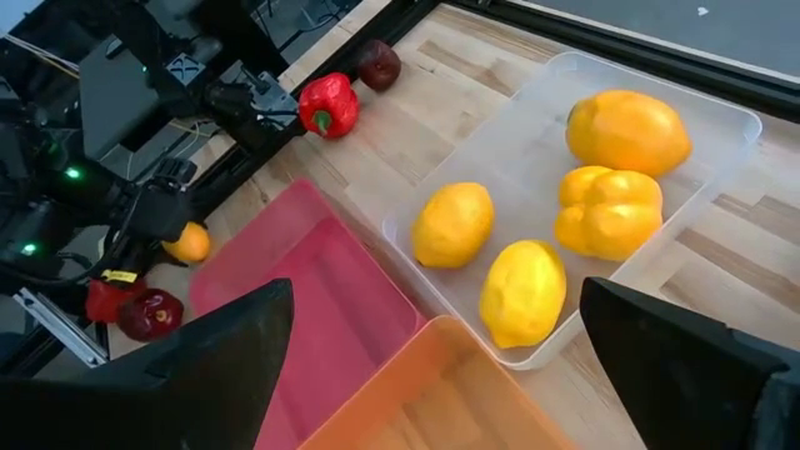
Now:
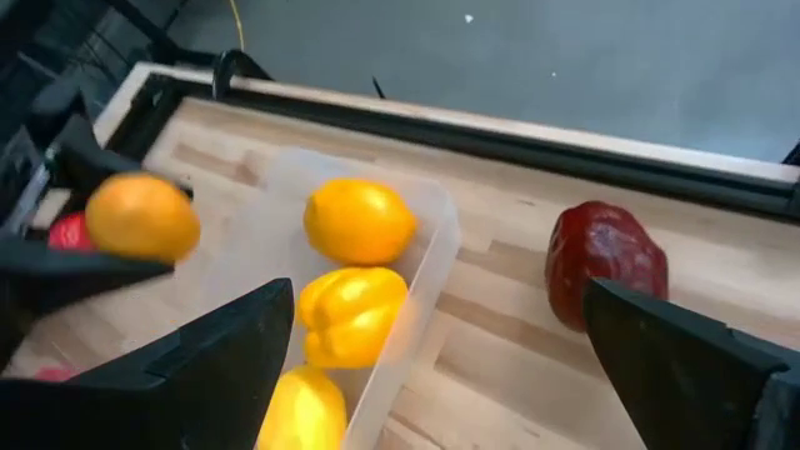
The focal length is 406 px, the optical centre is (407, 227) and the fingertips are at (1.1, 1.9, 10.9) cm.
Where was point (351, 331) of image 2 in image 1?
[619, 216]
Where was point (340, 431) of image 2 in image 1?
[562, 304]
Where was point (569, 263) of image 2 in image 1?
out of view
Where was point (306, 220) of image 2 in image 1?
[572, 120]
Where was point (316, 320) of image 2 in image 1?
[586, 197]
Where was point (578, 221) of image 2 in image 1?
out of view
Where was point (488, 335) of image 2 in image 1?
[734, 280]
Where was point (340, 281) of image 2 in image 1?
[613, 173]
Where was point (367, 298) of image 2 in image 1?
[639, 194]
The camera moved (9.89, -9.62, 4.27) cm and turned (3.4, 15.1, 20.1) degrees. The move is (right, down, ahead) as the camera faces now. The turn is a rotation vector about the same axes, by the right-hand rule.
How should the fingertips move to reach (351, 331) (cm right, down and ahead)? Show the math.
Match in image 1: (619, 216)
Lens distortion: small
Without the rotation = (619, 216) rotated by (-3.4, -15.1, -20.1) degrees = (487, 192)
Disparity in y = 192 - 331 = -139 px
Pixels from centre = 192 - 227 = -35 px
Depth = (focal length * move down - pixels from centre * move ahead) / disparity = (406 * (-9.62) - (-35) * 4.27) / (-139) = (-3905.72 - (-149.45)) / (-139) = -3756.27 / (-139) = 27.0 cm
Right of the camera = (x - centre x) * depth / focal length = (351 - 407) * 27.0 / 406 = -3.7 cm
Down from the camera = (y - centre y) * depth / focal length = (331 - 227) * 27.0 / 406 = 6.9 cm
Offset = (right, down, depth) - fingertips = (-3.7, 6.9, 27.0) - (1.1, 1.9, 10.9) = (-4.8, 5.0, 16.1) cm
Between the fingers? no
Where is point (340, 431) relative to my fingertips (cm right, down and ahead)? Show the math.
Match in image 1: (562, 304)
Lens distortion: small
Without the rotation = (562, 304) rotated by (-3.4, -15.1, -20.1) degrees = (471, 286)
Disparity in y = 286 - 431 = -145 px
Pixels from centre = 286 - 227 = 59 px
Depth = (focal length * move down - pixels from centre * move ahead) / disparity = (406 * (-9.62) - 59 * 4.27) / (-145) = (-3905.72 - 251.93) / (-145) = -4157.65 / (-145) = 28.7 cm
Right of the camera ≈ -4.7 cm
Down from the camera ≈ 14.6 cm
Offset = (right, down, depth) - fingertips = (-4.7, 14.6, 28.7) - (1.1, 1.9, 10.9) = (-5.8, 12.7, 17.8) cm
Between the fingers? no
